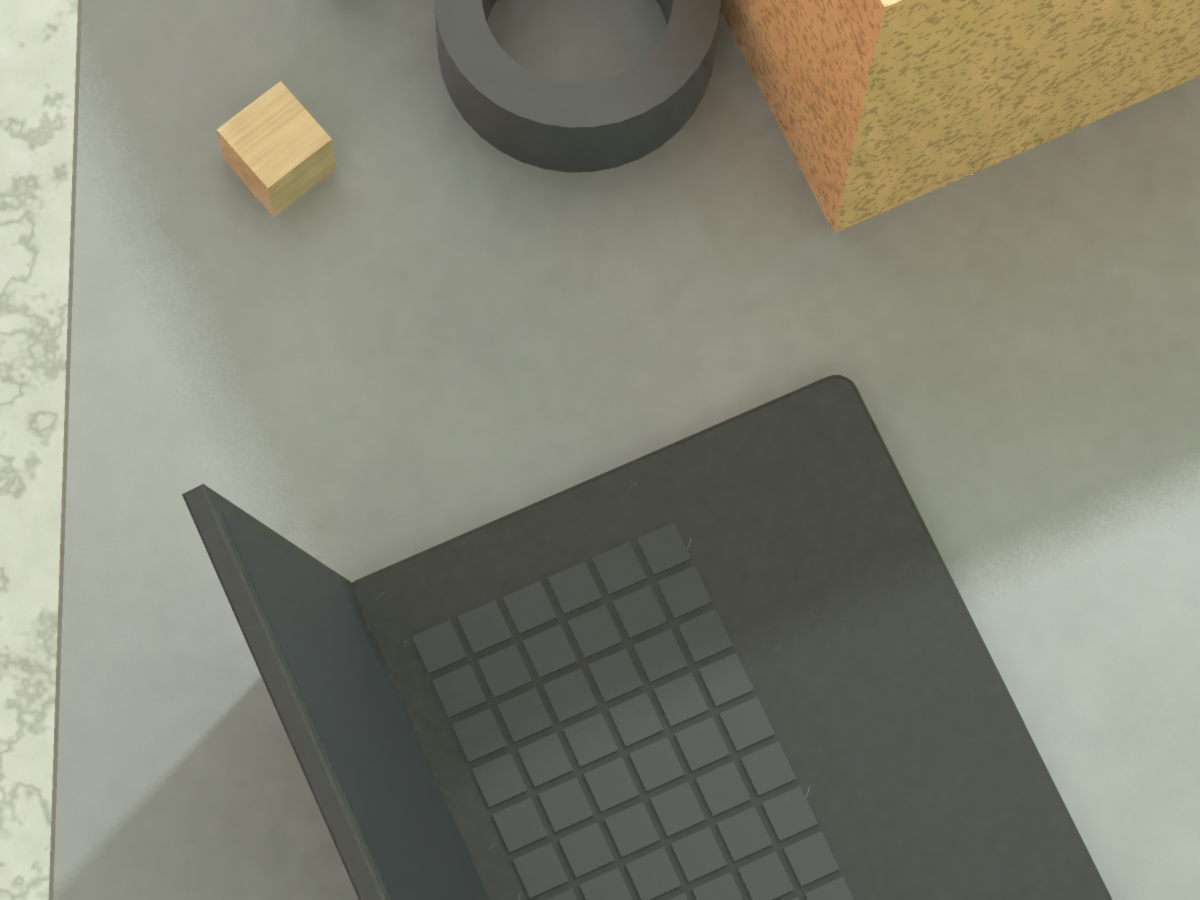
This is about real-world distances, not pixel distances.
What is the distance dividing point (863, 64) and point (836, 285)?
163 mm

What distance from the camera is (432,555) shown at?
4.384ft

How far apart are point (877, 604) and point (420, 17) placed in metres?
0.31

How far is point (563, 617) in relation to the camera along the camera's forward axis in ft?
4.36

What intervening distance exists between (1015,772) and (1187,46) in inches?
11.72

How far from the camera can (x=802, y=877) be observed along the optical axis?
51.21 inches

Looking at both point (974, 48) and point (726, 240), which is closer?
point (974, 48)

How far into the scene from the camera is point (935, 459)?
1.36 metres

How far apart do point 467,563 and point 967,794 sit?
21.1 centimetres

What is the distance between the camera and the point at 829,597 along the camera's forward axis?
1.33 m

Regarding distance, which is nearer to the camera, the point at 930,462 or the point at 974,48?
the point at 974,48

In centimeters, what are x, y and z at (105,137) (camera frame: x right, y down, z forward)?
(-20.0, -12.7, 139.8)

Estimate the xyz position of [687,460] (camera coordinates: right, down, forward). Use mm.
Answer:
(34, 4, 1349)

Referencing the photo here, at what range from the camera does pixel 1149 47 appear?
134.9 centimetres

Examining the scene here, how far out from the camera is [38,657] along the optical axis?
217.3 cm

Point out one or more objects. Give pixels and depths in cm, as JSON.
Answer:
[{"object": "block", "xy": [277, 149], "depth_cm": 136.2}]

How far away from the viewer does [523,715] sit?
1.32m
